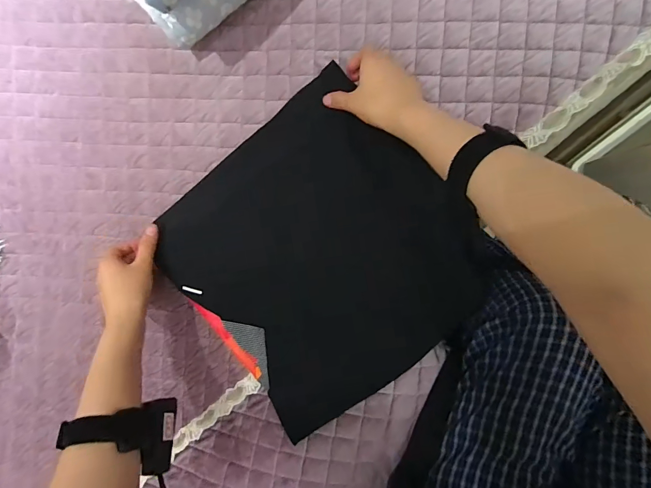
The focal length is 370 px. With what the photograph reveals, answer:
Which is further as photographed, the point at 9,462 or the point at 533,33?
the point at 9,462

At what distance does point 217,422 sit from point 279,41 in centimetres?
48.0

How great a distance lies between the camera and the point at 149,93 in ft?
1.518

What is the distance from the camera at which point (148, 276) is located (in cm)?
40.7

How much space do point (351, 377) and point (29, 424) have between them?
0.426 meters

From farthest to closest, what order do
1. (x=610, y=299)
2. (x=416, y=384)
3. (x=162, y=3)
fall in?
1. (x=416, y=384)
2. (x=162, y=3)
3. (x=610, y=299)

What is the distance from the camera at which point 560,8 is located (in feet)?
1.314

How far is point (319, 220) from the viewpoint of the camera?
1.500ft

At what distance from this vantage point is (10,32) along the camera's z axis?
46.3cm

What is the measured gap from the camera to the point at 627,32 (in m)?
0.395

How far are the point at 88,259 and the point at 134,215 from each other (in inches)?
3.47

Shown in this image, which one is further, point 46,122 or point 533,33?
point 46,122

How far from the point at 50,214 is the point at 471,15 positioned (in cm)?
56.9

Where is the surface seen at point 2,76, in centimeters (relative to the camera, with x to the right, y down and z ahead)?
(-41.0, -21.3, 46.5)

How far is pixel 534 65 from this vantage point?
40.3 centimetres

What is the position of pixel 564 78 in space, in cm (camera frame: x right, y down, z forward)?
(26.1, -18.0, 40.3)

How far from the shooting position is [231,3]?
411 millimetres

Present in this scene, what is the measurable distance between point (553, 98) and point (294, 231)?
1.075 ft

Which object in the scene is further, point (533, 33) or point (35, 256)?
point (35, 256)

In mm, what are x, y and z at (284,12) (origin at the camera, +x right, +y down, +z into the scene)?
(-49, -276, 438)

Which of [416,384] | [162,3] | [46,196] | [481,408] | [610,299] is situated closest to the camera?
[610,299]

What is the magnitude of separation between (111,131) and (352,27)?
0.325 m

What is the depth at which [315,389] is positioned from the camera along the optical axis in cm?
43.3
